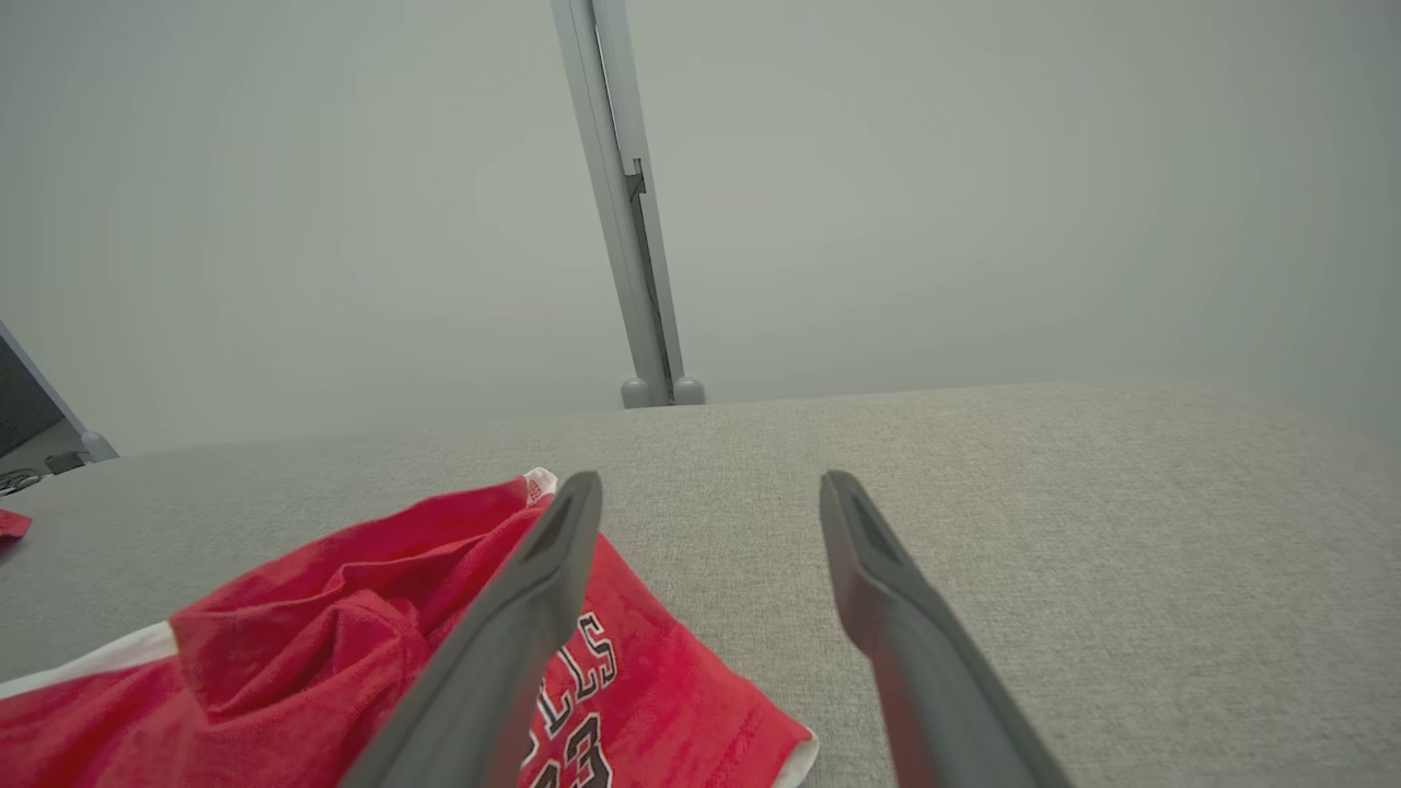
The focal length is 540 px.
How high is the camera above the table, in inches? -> ~6.8 inches
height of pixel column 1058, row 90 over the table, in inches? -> ~6.8 inches
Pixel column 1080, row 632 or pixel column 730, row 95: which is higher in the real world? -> pixel column 730, row 95
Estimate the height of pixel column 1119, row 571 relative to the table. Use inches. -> ~0.0 inches
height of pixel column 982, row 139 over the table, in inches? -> ~5.4 inches
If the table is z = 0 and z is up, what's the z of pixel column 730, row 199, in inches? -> ~4.0 inches
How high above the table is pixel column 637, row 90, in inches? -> ~8.5 inches
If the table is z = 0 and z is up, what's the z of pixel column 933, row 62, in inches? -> ~8.1 inches
